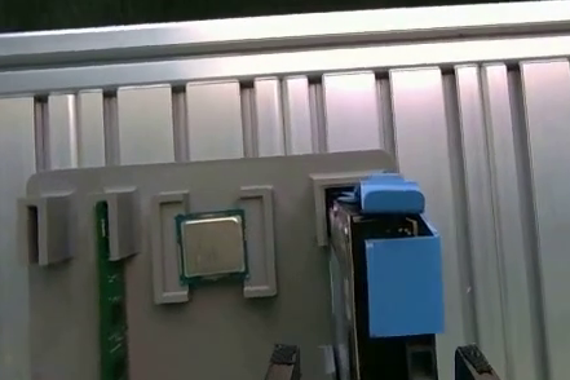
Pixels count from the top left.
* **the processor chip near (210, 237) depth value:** 26.8 cm
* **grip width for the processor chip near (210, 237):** 3.4 cm
